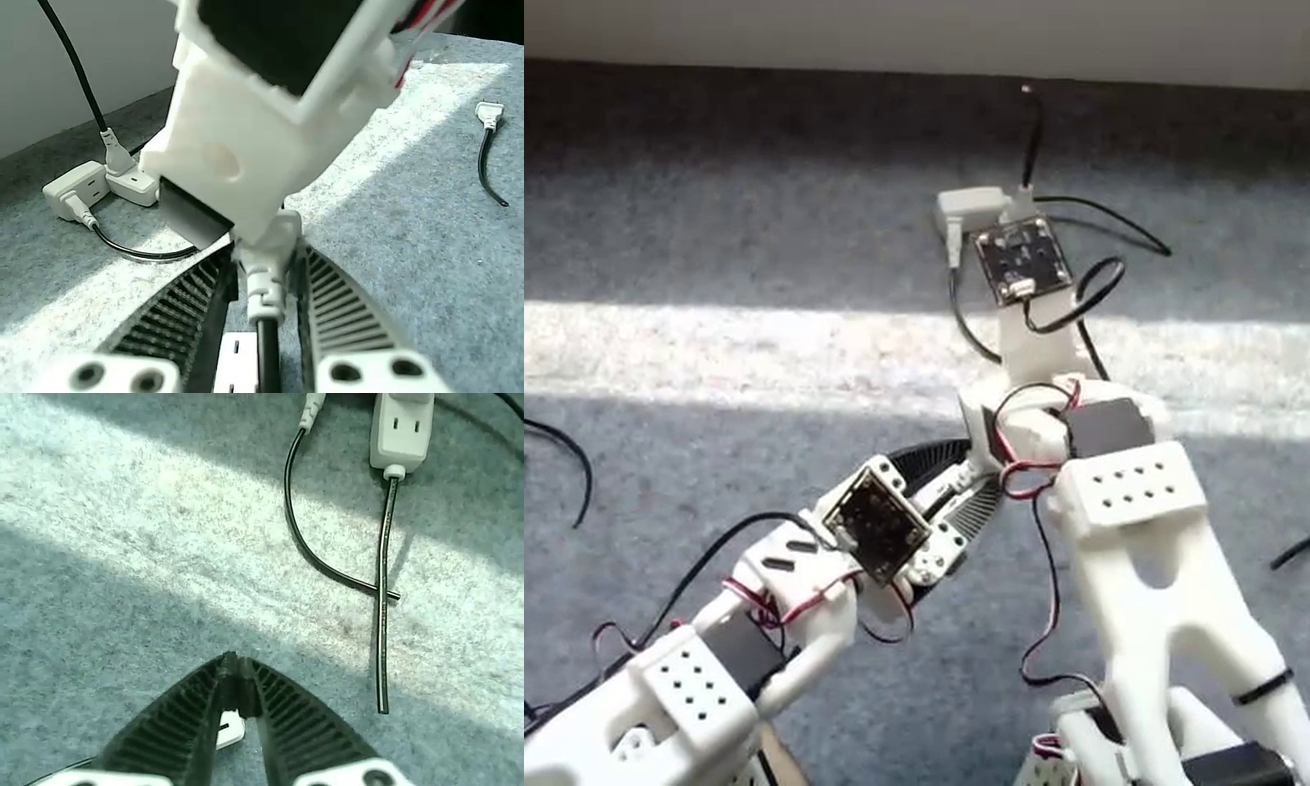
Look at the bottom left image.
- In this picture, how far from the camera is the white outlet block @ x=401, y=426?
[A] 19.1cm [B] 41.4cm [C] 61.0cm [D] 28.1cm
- A
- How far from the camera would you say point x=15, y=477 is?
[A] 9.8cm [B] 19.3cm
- B
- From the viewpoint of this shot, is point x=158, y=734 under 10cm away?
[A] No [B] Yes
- B
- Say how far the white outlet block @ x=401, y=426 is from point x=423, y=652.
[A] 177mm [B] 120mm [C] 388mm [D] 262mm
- B
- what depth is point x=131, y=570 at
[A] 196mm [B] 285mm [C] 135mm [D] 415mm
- A
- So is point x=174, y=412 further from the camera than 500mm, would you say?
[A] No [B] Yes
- A
